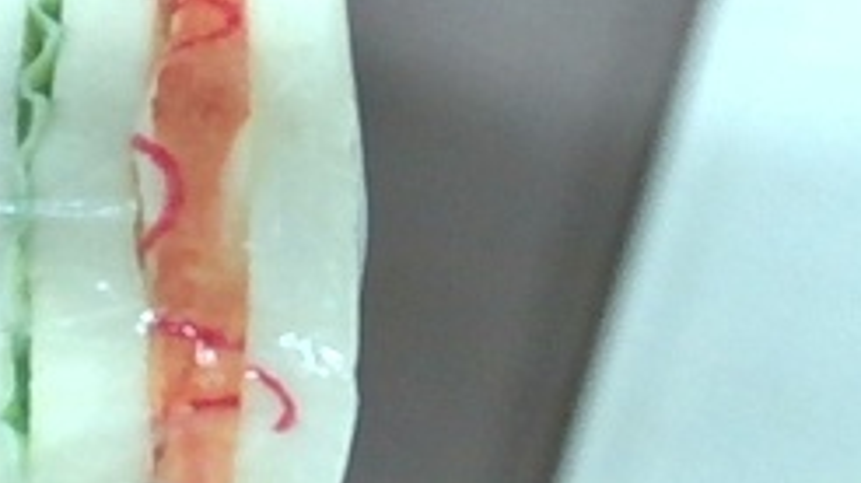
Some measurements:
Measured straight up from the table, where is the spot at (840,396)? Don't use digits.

Zero millimetres.

